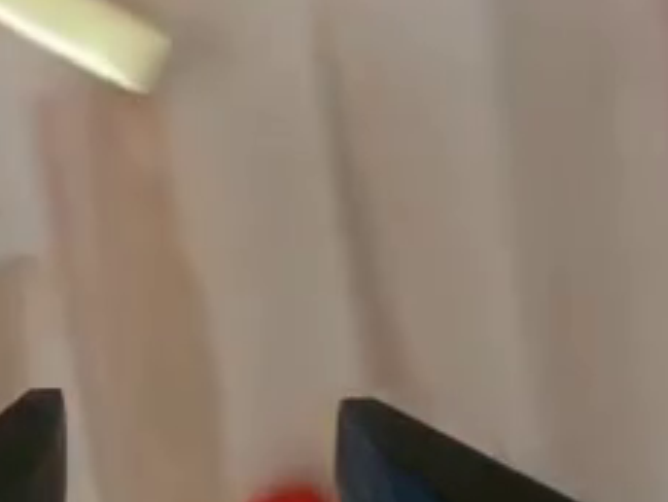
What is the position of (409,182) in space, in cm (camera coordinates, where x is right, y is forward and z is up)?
(2.0, 28.2, 1.9)

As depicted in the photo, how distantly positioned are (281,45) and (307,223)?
0.170 ft

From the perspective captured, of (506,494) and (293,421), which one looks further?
(293,421)

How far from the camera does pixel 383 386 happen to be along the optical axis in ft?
0.958

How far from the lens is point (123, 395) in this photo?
291 millimetres

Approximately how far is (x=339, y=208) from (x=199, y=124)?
4.8 centimetres

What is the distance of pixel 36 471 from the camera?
0.082 metres

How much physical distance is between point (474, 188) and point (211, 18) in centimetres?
8.9

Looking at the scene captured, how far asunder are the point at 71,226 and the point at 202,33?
0.229 feet

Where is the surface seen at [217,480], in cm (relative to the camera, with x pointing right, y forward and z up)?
(-3.7, 29.6, -7.2)

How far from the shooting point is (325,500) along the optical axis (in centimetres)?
29.7

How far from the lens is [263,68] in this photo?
276 mm

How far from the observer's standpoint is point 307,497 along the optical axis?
296mm

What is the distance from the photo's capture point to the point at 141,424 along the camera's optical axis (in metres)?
0.292

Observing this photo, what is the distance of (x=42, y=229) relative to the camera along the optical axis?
0.923ft

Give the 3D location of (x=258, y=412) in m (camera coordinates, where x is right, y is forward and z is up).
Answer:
(-0.024, 0.293, -0.050)

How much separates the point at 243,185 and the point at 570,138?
0.297 ft

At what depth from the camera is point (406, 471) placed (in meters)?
0.088

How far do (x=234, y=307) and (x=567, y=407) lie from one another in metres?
0.100

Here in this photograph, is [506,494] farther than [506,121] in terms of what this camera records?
No

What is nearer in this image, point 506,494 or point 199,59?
point 506,494
